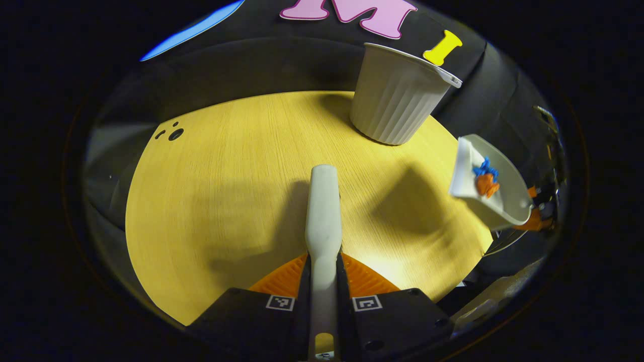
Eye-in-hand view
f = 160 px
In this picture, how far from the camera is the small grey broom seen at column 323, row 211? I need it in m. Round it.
Roughly 0.14 m.

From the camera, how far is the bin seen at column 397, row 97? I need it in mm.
Roughly 224 mm.

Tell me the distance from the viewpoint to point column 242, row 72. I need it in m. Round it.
Roughly 0.28 m.

